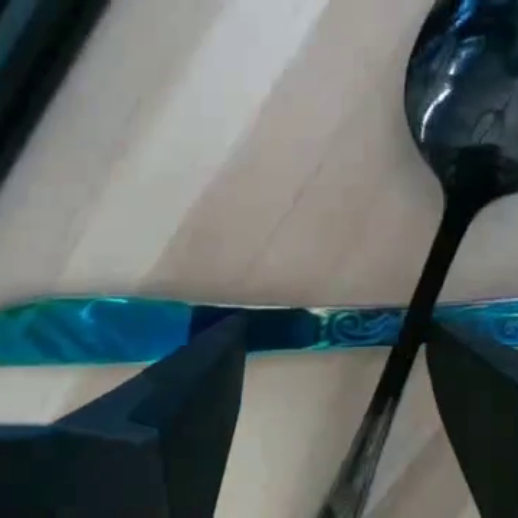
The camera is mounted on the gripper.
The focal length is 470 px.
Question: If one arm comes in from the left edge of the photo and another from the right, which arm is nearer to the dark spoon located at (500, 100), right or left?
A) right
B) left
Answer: A)

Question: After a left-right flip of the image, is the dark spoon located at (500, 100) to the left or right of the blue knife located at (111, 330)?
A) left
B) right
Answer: A)

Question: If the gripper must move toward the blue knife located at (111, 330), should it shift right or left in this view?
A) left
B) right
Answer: A)

